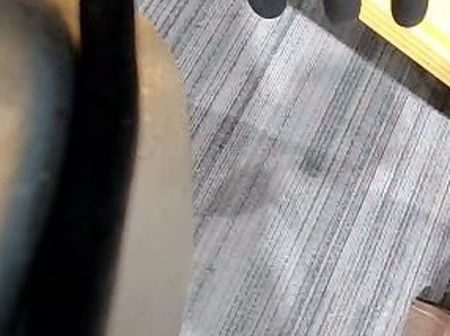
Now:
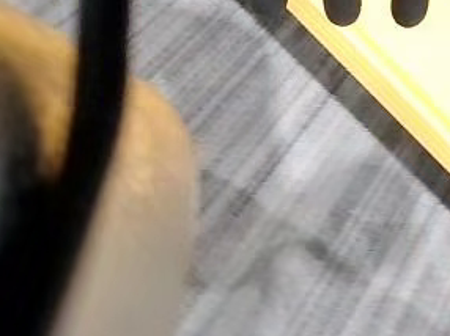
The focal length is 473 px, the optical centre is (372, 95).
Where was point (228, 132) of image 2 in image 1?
[196, 65]
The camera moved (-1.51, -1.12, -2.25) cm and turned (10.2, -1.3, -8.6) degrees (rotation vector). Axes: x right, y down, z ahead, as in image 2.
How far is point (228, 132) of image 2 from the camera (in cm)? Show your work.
In image 1: (196, 65)
Lens distortion: small
With the camera's turn undone = (196, 65) rotated by (-10.2, 1.3, 8.6) degrees = (208, 124)
Shift in x = 208 - 228 = -20 px
Pixels from centre = 208 - 372 = -164 px
Depth = (focal length * move right - pixels from centre * move ahead) / shift = (473 * (-1.51) - (-164) * (-2.25)) / (-20) = (-714.23 - 369) / (-20) = -1083.23 / (-20) = 54.2 cm
